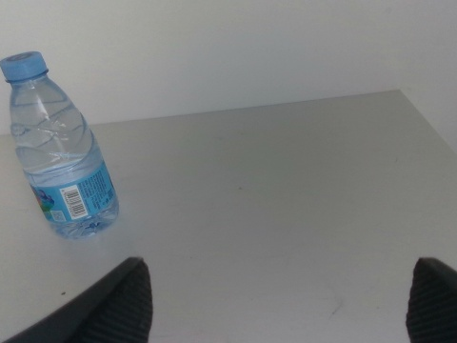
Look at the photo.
Want the blue cap at [23, 66] closer to the image centre? Push it from which side, right or left?
left
Seen from the camera, would moving rightward make the gripper's sideways miss of the bottle at [59, 153] worse?
yes
